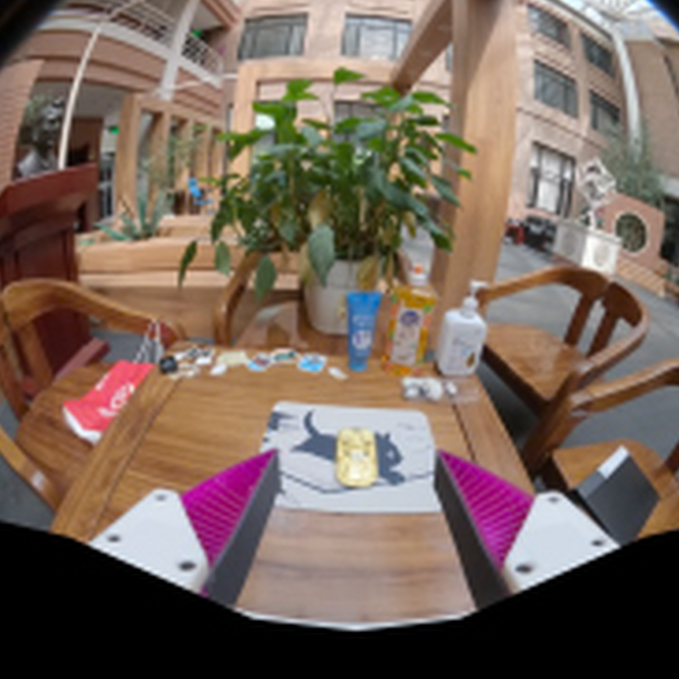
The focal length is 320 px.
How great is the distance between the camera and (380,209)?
0.951 meters

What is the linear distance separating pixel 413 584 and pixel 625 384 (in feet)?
2.476

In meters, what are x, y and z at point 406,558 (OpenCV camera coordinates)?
(0.072, 0.250, 0.302)

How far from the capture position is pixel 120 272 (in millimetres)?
2059

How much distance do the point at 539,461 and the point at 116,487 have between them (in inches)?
35.68

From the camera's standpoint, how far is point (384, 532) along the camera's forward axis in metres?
0.335

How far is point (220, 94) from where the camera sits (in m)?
5.638

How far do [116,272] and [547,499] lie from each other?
2.747 metres

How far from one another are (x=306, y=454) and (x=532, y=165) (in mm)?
7516

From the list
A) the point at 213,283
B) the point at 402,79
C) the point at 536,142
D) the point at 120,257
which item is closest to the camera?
the point at 213,283

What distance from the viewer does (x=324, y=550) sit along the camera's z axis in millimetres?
310

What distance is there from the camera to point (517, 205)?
18.952ft

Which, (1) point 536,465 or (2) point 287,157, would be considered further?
(2) point 287,157

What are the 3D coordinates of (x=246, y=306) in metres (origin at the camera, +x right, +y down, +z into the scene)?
(-0.491, -0.175, 1.663)

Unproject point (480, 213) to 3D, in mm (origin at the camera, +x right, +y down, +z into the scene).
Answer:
(726, -658, 1485)

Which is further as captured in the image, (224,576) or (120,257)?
(120,257)

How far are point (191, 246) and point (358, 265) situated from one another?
22.23 inches

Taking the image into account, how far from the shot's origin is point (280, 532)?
0.328 meters

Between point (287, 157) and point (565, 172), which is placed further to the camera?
point (565, 172)

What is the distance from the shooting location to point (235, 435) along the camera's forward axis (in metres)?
0.464

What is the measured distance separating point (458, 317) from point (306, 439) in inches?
14.27

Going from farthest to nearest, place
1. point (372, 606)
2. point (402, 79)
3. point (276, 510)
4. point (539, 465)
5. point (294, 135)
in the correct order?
1. point (402, 79)
2. point (294, 135)
3. point (539, 465)
4. point (276, 510)
5. point (372, 606)

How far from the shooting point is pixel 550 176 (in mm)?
5412
